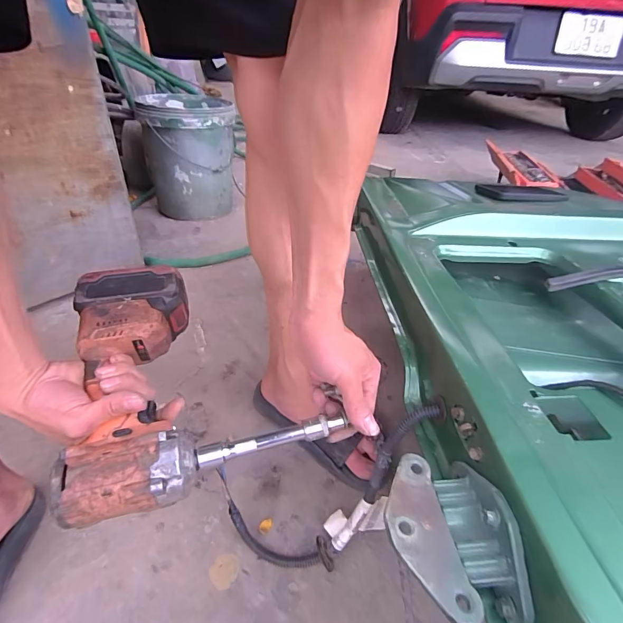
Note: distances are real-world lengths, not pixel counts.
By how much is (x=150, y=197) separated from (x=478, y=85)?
5.867 ft

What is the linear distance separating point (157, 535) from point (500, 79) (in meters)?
2.451

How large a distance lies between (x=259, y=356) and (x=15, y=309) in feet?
1.683

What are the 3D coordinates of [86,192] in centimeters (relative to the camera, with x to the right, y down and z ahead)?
(-50.1, -26.4, 86.8)

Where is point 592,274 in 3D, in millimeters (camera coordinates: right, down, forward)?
(421, -56, 584)

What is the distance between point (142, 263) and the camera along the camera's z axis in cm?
103.2

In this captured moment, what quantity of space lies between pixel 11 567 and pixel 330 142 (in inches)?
24.64

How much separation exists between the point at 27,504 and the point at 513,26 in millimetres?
2607

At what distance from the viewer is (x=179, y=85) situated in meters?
1.580

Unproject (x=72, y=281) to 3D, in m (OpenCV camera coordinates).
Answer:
(-0.548, -0.068, 0.893)

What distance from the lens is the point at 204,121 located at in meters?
1.179

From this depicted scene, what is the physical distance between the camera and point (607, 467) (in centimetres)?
33.4

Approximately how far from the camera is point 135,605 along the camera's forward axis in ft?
1.557

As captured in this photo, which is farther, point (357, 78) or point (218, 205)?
point (218, 205)

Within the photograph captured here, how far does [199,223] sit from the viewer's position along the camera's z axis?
1305mm

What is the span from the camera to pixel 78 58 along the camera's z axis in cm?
75.7

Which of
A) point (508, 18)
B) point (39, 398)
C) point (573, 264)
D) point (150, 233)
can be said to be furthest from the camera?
point (508, 18)

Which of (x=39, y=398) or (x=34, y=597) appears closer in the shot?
(x=39, y=398)

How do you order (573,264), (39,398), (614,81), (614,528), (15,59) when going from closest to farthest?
1. (614,528)
2. (39,398)
3. (573,264)
4. (15,59)
5. (614,81)

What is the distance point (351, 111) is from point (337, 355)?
20.5cm

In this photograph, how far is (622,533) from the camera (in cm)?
28.6

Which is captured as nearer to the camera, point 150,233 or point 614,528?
point 614,528

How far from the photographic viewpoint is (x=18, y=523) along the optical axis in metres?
0.509
